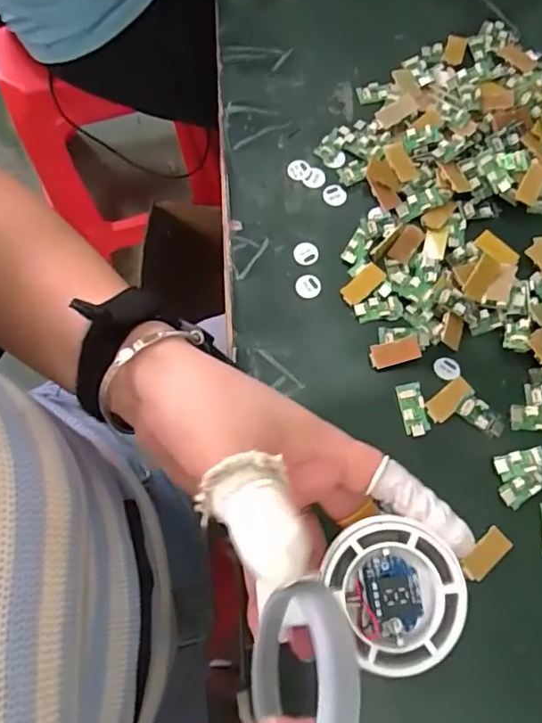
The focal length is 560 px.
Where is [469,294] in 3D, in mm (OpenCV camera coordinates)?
(134, -45, 369)

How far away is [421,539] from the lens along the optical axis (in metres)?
0.221

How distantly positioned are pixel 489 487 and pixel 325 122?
0.291m

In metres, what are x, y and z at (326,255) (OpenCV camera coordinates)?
(0.040, -0.074, 0.388)

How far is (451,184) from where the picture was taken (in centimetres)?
39.1

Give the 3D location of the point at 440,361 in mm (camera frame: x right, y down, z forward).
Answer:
(111, 0, 360)

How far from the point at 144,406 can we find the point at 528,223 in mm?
308

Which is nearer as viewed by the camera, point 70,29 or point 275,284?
point 275,284

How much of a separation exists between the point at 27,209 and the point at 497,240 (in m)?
0.305

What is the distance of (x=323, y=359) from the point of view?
366mm

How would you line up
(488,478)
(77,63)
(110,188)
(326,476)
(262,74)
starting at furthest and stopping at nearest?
1. (110,188)
2. (77,63)
3. (262,74)
4. (488,478)
5. (326,476)

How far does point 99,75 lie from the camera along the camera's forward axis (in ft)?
2.436

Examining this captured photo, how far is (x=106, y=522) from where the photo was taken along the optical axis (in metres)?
0.340

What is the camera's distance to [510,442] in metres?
0.341

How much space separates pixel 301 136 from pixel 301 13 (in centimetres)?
13.0

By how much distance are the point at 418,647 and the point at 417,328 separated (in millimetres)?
206

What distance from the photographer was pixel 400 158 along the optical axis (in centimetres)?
40.5

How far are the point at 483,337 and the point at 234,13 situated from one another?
1.080 feet

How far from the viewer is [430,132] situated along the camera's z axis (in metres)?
0.404

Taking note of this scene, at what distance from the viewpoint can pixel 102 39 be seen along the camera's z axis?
0.690 meters

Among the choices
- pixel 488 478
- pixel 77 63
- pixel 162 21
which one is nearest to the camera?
pixel 488 478

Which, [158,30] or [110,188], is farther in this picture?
[110,188]

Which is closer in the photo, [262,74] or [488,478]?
[488,478]
